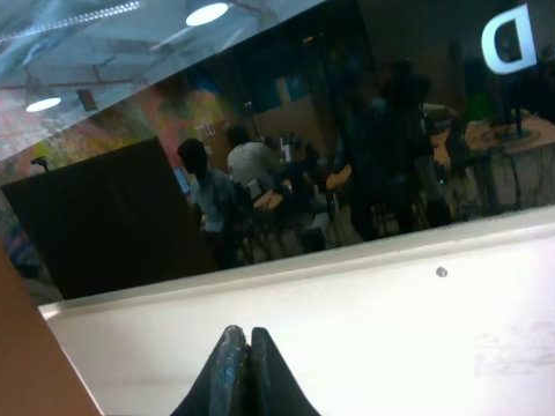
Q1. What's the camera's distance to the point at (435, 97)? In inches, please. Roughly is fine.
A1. 25

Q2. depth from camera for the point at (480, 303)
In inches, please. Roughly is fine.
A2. 26

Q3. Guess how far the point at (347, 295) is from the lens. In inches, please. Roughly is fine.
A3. 29

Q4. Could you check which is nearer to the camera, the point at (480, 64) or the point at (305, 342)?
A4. point at (480, 64)

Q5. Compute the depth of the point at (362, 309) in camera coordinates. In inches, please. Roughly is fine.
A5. 29

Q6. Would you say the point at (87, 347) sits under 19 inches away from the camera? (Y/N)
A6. N

